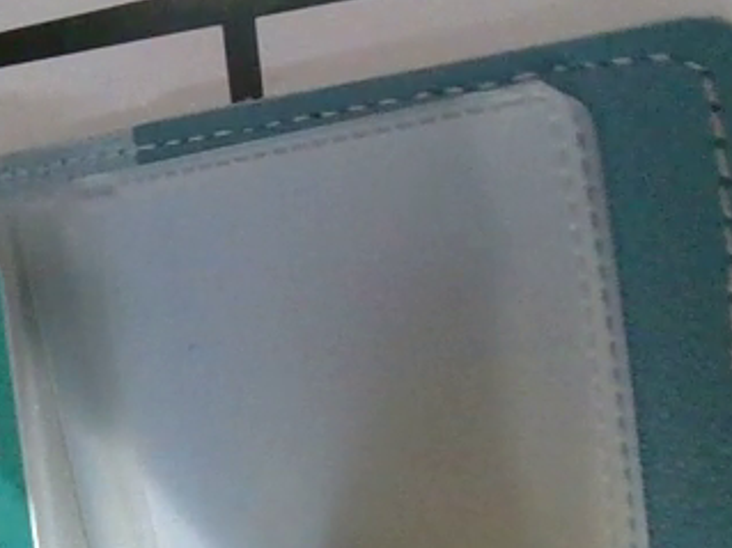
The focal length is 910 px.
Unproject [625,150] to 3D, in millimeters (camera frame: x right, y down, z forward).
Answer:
(20, -10, 72)

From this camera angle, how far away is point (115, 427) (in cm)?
9.5

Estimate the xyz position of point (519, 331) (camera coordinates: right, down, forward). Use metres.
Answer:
(0.013, 0.005, 0.078)

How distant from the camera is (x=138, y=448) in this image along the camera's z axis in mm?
95

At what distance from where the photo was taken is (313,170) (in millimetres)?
82

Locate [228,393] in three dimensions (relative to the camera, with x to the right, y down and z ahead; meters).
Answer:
(-0.014, 0.012, 0.089)

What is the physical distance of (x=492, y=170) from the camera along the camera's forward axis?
0.08 m

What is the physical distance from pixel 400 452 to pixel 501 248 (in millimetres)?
22

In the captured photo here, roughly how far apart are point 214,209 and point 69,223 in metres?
0.02

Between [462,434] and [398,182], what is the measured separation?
2.3cm

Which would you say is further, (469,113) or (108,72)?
(108,72)

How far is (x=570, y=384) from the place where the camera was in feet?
0.25

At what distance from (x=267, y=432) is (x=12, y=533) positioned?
1.21 inches

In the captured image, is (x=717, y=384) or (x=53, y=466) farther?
(x=53, y=466)

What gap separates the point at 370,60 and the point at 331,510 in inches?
1.70

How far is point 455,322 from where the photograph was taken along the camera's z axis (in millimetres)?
80

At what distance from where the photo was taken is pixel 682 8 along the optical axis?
0.239ft

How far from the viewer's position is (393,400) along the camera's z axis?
0.08 metres

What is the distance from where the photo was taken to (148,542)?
0.320 ft

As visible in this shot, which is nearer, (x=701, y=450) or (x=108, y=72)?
(x=701, y=450)
